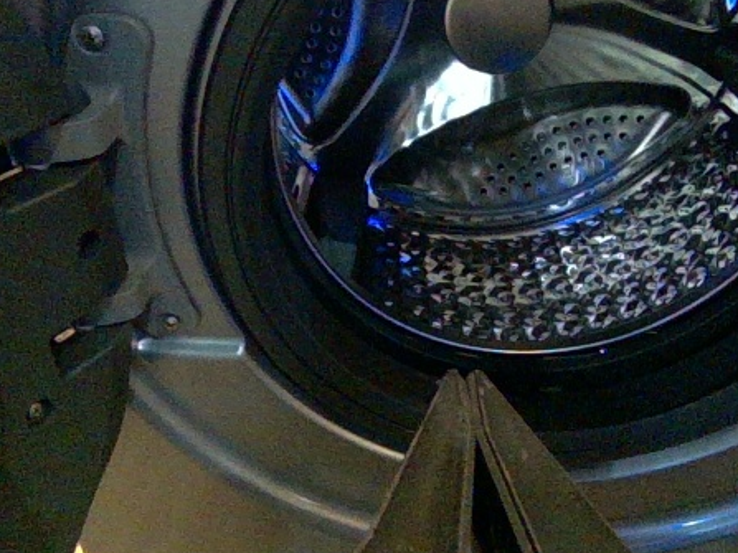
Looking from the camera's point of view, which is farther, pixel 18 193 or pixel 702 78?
pixel 702 78

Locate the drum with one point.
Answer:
[591, 243]

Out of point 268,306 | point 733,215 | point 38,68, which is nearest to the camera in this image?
point 38,68

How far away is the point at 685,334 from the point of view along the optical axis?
0.407 metres

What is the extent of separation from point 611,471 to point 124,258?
0.292m

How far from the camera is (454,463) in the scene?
0.076 metres

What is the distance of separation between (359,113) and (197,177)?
477 mm

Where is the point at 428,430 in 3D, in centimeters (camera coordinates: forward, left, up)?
(8.2, -0.7, -1.9)

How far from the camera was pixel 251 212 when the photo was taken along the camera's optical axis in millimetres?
307

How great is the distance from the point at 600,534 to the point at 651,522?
0.382 m

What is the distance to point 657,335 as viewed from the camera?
0.419 metres

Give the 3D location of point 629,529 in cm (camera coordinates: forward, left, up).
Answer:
(39.8, -16.0, -15.5)

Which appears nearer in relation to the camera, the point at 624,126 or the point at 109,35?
the point at 109,35

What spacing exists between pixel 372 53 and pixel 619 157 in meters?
0.308

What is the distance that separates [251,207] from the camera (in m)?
0.305

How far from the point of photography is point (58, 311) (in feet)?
0.850

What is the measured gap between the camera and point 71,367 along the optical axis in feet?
0.909

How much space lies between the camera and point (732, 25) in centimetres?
64.8
